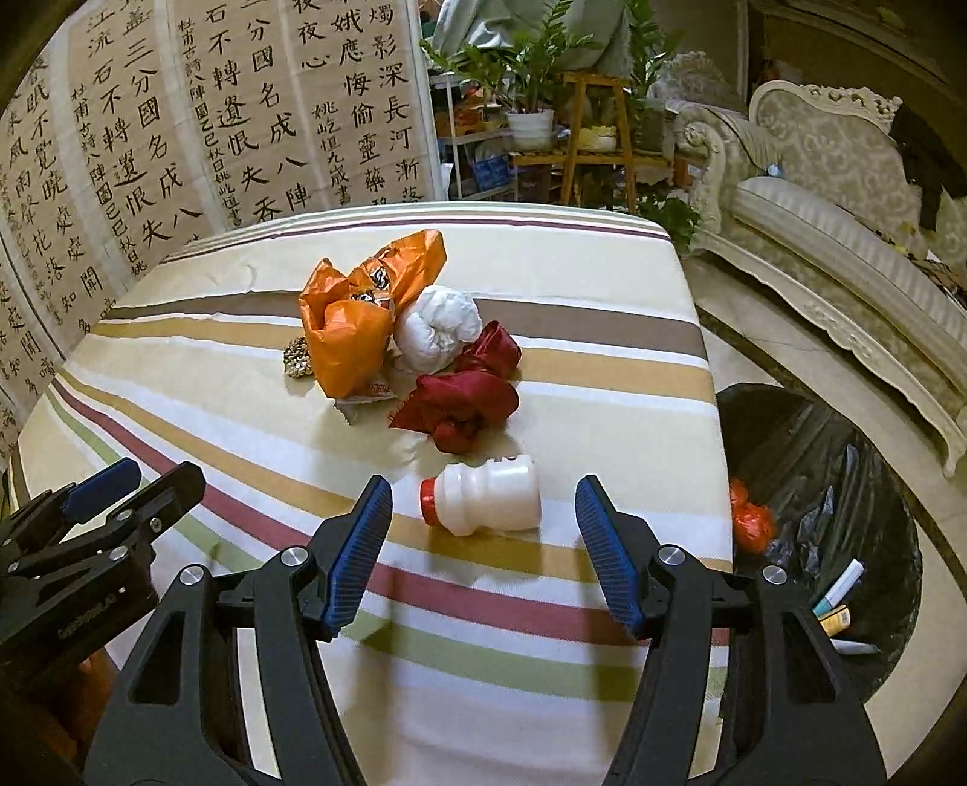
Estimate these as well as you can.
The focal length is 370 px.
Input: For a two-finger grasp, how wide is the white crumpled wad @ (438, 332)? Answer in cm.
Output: 3.1cm
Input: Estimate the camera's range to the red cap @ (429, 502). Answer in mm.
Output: 120mm
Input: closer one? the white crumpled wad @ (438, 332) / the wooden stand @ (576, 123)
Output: The white crumpled wad
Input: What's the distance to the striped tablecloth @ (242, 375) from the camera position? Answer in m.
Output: 0.201m
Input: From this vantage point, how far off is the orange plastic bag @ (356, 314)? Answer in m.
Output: 0.140m
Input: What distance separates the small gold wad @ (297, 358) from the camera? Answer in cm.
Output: 19.2cm
